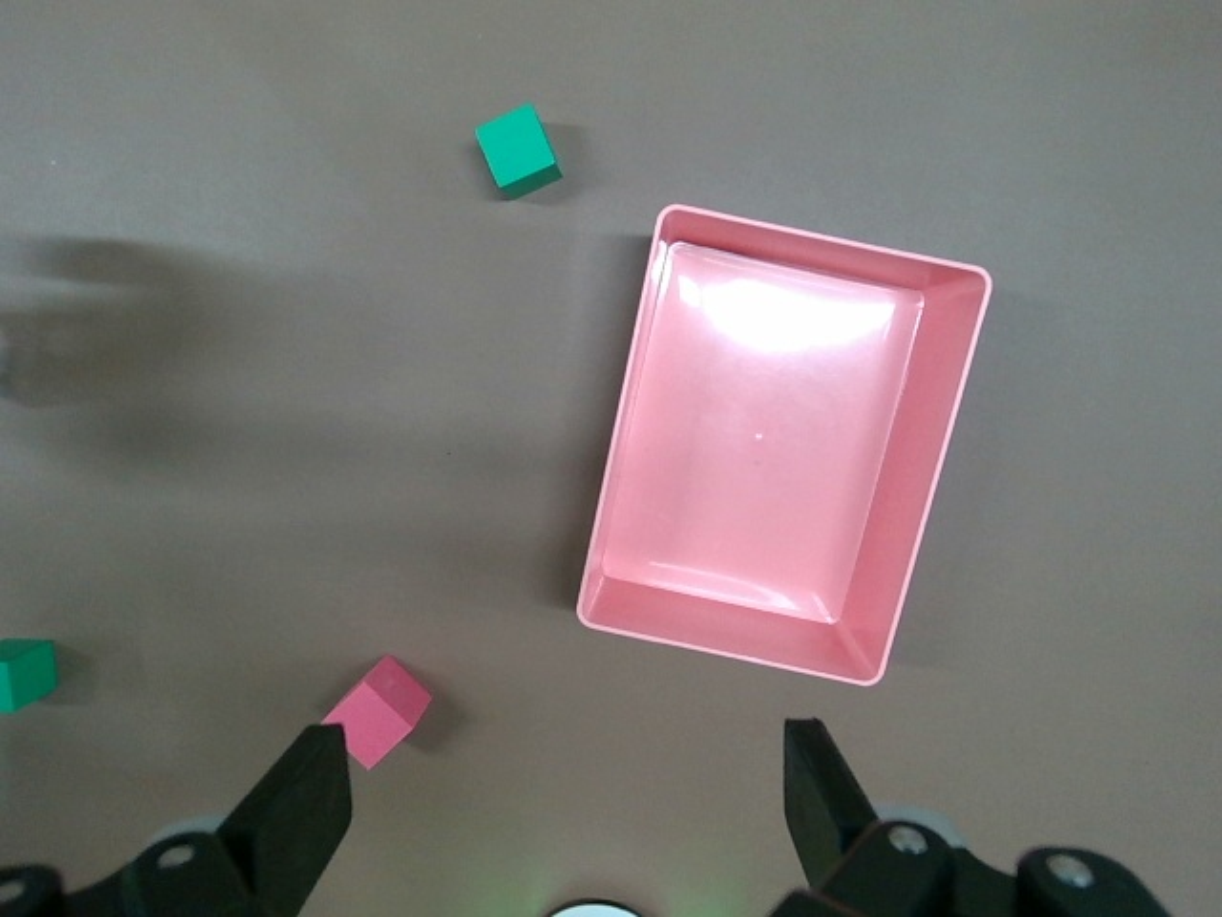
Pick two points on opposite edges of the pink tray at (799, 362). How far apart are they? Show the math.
Physical size ≈ 32.5 cm
Edges: (738, 658), (827, 238)
Apparent size = √((827 − 738)² + (658 − 238)²) = 429 px
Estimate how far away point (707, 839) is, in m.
0.705
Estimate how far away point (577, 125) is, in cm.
60.6
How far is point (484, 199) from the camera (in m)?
0.620
